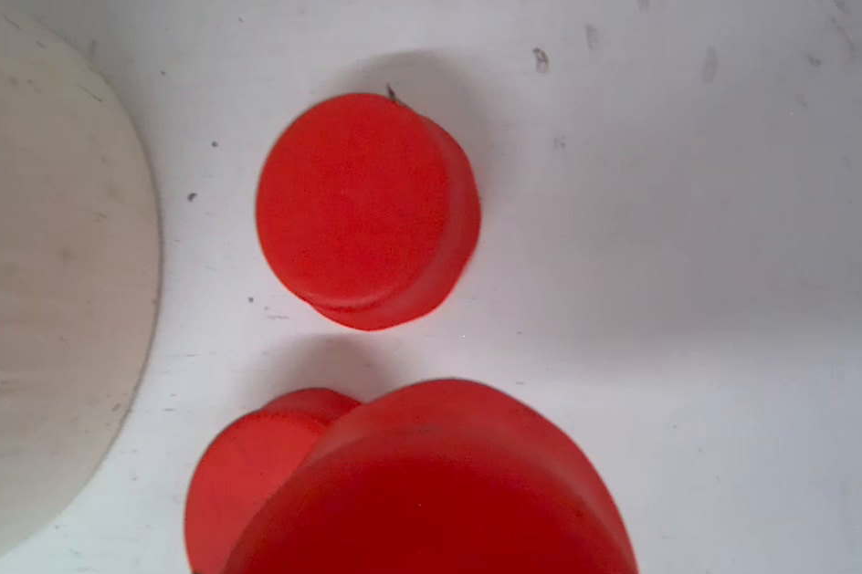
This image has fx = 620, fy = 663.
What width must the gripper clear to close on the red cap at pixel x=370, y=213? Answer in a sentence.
For the red cap at pixel x=370, y=213, the width is 69 millimetres.

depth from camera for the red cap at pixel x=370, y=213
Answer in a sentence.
By my estimate, the red cap at pixel x=370, y=213 is 184 millimetres from the camera.

